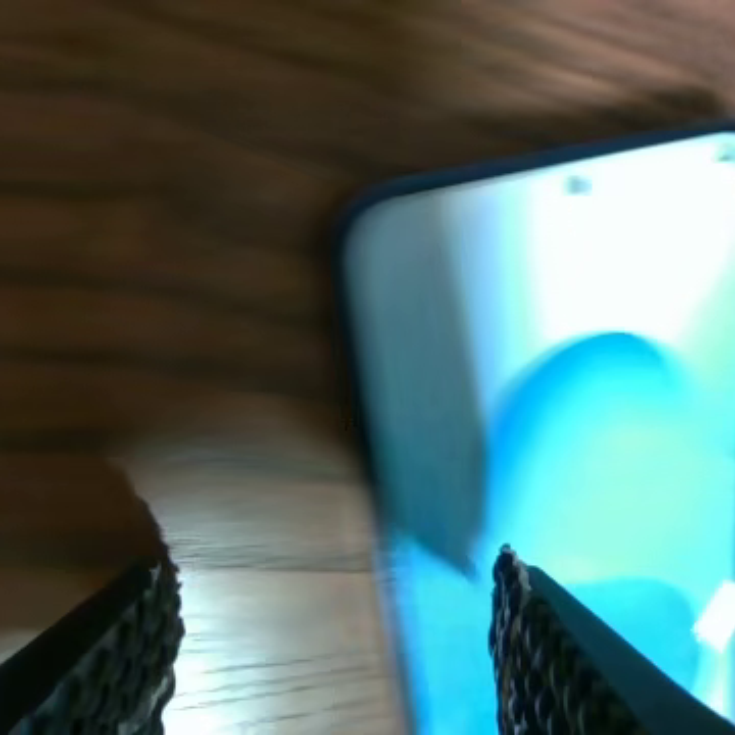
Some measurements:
gap fingertips the phone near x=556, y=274 = 2.3 in.
